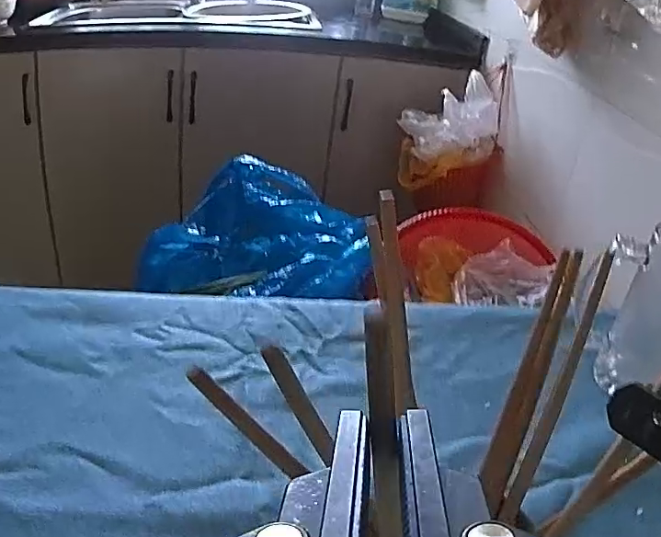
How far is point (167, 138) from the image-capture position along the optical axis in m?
1.311

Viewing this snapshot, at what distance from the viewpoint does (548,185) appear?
99.2 cm

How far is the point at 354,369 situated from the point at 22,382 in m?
0.265

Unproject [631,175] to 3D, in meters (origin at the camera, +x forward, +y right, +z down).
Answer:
(0.752, 0.446, -0.143)

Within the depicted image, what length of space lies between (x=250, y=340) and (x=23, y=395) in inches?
7.50

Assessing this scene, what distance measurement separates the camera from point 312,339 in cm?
47.2

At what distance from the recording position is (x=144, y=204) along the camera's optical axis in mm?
1397

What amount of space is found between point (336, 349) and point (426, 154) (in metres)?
0.773

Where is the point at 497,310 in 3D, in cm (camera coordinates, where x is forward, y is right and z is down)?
(53.7, 16.4, 4.1)

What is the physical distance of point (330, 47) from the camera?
124.1 centimetres

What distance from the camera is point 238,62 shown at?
4.050ft

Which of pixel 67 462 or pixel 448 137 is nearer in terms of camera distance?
pixel 67 462

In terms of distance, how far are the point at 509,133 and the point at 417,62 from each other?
301 mm

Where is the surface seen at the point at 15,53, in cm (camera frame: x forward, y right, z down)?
(113.0, -76.3, -50.9)

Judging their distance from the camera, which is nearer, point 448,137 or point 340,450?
point 340,450

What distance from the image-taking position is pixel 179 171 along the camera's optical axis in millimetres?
1360

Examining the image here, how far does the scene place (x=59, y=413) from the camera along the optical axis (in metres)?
0.366

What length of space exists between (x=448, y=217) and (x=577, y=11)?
1.427 ft

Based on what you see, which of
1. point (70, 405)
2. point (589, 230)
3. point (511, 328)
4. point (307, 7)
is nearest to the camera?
point (70, 405)

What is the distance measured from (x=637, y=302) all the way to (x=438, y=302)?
1.526ft

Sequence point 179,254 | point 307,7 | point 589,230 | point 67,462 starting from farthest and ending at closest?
point 307,7, point 589,230, point 179,254, point 67,462

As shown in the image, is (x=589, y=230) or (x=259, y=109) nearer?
(x=589, y=230)

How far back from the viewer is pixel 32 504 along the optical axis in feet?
0.984
